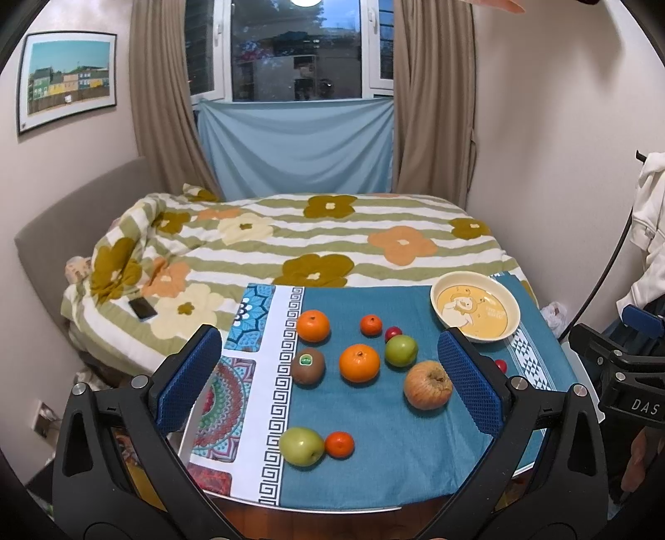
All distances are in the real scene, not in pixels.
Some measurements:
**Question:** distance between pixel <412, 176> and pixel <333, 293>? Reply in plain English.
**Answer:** It comes to 4.2 ft.

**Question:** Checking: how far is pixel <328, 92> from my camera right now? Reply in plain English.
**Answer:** Maybe 4.6 ft.

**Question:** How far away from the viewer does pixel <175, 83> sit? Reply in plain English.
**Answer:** 3.6 ft or so.

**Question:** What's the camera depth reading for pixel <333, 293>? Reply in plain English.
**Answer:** I'd estimate 1.8 ft.

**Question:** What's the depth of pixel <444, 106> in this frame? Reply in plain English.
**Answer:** Maybe 4.3 ft.

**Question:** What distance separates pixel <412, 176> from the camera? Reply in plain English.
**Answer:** It's 5.1 ft away.

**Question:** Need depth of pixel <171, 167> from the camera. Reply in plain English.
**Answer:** Its depth is about 4.8 ft.

